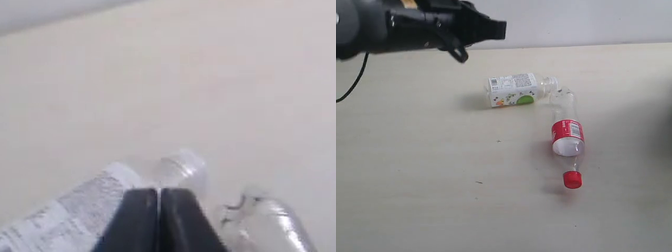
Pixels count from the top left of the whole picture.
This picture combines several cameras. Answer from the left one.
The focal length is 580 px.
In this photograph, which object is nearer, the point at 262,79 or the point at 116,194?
the point at 116,194

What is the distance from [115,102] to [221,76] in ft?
0.368

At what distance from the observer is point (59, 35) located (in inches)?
21.74

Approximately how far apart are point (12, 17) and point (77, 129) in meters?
0.137

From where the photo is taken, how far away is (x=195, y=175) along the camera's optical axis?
41.4cm

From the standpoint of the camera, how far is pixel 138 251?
0.301 feet

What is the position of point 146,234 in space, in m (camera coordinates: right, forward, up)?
(-0.004, 0.097, -0.018)

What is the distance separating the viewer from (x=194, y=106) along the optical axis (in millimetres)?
520

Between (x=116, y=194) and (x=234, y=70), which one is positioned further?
(x=234, y=70)

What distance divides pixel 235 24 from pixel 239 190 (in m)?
0.216

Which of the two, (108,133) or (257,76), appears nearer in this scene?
(108,133)

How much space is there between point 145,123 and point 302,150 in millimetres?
137

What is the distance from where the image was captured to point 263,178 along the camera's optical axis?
0.479m

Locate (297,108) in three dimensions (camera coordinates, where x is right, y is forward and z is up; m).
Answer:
(0.120, 0.543, 0.017)

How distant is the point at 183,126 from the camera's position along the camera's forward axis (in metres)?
0.502

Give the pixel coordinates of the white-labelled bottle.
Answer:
(48,239)

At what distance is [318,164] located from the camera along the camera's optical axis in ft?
1.646

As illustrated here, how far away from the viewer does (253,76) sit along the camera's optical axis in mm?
563
